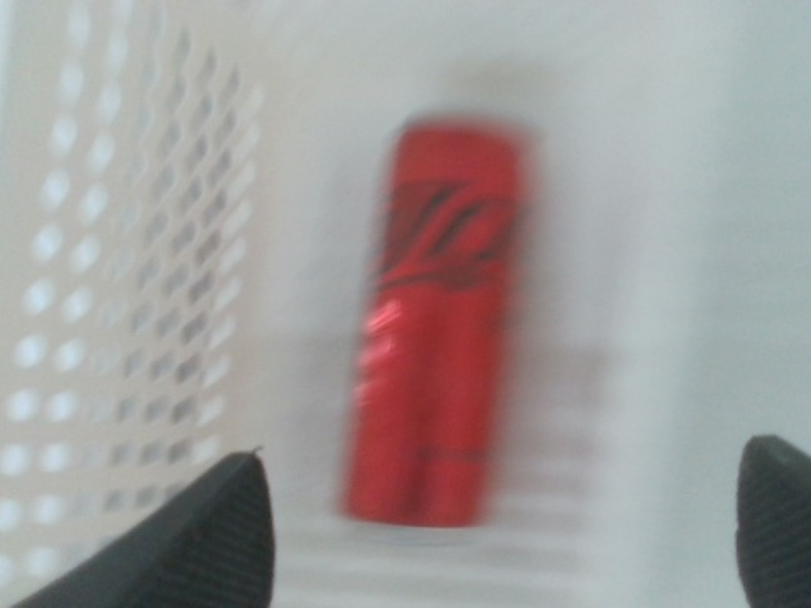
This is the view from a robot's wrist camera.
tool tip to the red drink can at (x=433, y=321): 139 mm
